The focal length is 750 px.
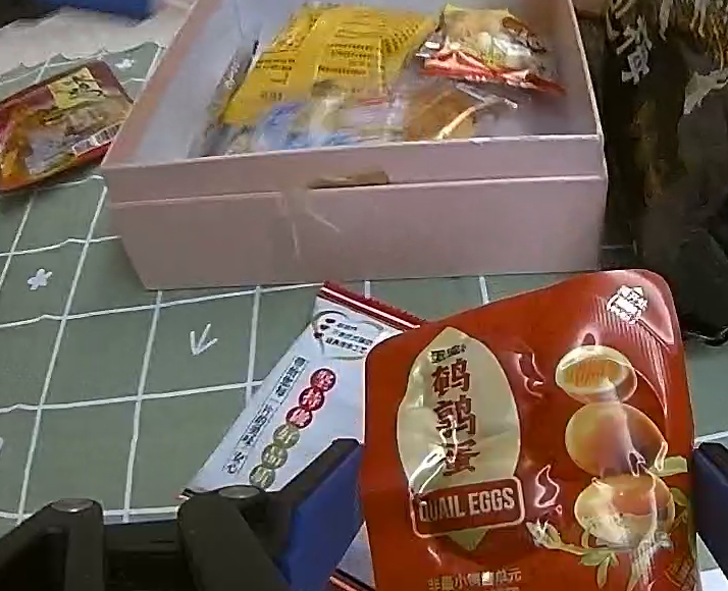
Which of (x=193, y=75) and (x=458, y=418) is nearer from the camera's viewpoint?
(x=458, y=418)

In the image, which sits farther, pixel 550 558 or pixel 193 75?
pixel 193 75

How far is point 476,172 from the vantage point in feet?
0.893

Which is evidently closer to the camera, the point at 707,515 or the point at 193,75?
the point at 707,515

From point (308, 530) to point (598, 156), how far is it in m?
0.195

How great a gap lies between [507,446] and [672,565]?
0.115 feet

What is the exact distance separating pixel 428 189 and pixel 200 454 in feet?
0.425

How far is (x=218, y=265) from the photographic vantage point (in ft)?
1.046

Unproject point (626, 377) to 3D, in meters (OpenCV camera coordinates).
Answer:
(0.045, 0.014, 0.124)

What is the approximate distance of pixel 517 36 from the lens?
0.387 metres

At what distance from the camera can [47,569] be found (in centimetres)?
8.4

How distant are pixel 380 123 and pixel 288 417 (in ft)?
0.459

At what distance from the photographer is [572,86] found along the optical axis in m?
0.326

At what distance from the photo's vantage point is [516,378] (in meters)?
0.132

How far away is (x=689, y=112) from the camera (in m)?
0.235

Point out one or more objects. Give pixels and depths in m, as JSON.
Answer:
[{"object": "tall black bag", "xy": [702, 45], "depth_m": 0.236}, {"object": "pink box", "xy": [363, 198], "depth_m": 0.283}, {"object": "red quail egg packet", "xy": [532, 455], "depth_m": 0.125}, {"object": "white packet", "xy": [295, 403], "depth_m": 0.258}]

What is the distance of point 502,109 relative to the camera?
35.7 cm

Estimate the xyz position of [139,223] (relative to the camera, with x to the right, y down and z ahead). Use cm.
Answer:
(-9.4, -2.9, 30.5)
